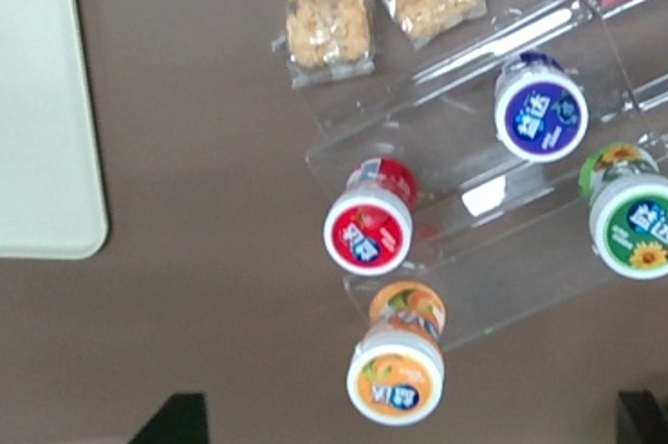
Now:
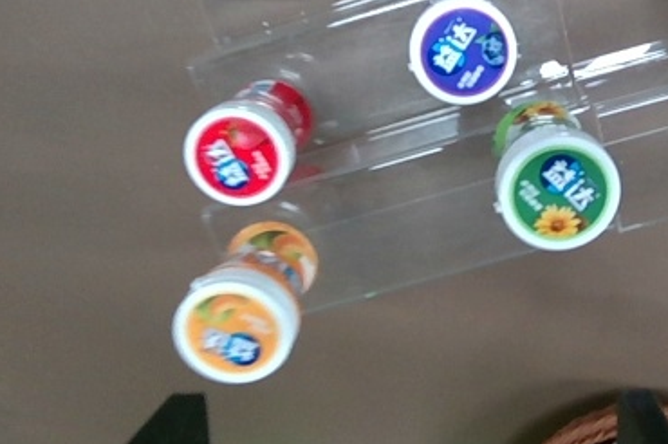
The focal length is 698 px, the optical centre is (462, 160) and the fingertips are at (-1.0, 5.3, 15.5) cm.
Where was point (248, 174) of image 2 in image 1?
[378, 248]
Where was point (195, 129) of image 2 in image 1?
[330, 218]
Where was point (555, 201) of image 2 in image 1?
[643, 238]
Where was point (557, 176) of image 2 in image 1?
[641, 218]
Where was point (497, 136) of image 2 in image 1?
[582, 180]
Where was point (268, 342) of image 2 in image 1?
[423, 388]
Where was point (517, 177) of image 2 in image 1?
[608, 225]
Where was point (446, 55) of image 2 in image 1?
[528, 123]
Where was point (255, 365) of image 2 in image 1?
[416, 408]
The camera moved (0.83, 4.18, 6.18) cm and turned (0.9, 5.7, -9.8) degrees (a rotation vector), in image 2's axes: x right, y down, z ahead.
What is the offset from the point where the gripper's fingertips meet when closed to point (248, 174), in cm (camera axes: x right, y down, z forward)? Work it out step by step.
In image 1: (378, 248)
Lens distortion: small
With the camera's turn undone = (378, 248) rotated by (-0.9, -5.7, 9.8) degrees = (291, 239)
Shift in y = 239 − 174 = 65 px
Pixels from centre = 239 − 160 = 79 px
Depth = (focal length × move down − pixels from centre × move ahead) ÷ shift = (698 × 4.18 − 79 × 6.18) ÷ 65 = (2917.64 − 488.22) ÷ 65 = 2429.42 ÷ 65 = 37.4 cm
Right of the camera = (x − centre x) × depth ÷ focal length = (248 − 462) × 37.4 ÷ 698 = -11.5 cm
Down from the camera = (y − centre y) × depth ÷ focal length = (174 − 160) × 37.4 ÷ 698 = 0.8 cm
From the fingertips = (right, down, depth) − fingertips = (-11.5, 0.8, 37.4) − (-1.0, 5.3, 15.5) = (-10.5, -4.5, 21.9) cm
Between the fingers? no
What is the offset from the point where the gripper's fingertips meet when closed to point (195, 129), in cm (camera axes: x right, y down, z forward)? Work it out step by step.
In image 1: (330, 218)
Lens distortion: small
With the camera's turn undone = (330, 218) rotated by (-0.9, -5.7, 9.8) degrees = (247, 201)
Shift in y = 201 − 129 = 72 px
Pixels from centre = 201 − 160 = 41 px
Depth = (focal length × move down − pixels from centre × move ahead) ÷ shift = (698 × 4.18 − 41 × 6.18) ÷ 72 = (2917.64 − 253.38) ÷ 72 = 2664.26 ÷ 72 = 37.0 cm
Right of the camera = (x − centre x) × depth ÷ focal length = (195 − 462) × 37.0 ÷ 698 = -14.2 cm
Down from the camera = (y − centre y) × depth ÷ focal length = (129 − 160) × 37.0 ÷ 698 = -1.6 cm
From the fingertips = (right, down, depth) − fingertips = (-14.2, -1.6, 37.0) − (-1.0, 5.3, 15.5) = (-13.2, -6.9, 21.5) cm
Between the fingers? no
